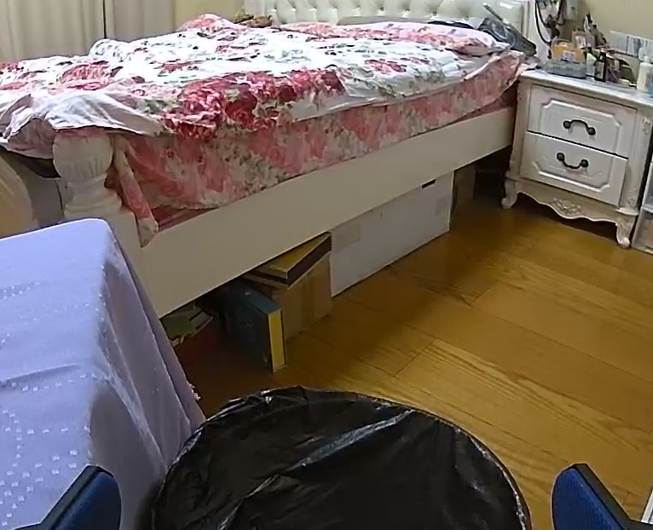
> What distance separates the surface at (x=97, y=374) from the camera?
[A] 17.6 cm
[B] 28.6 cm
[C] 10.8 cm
B
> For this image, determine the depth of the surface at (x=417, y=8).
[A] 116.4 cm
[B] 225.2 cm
B
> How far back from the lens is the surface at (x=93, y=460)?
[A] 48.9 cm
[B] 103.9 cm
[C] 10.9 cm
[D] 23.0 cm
D
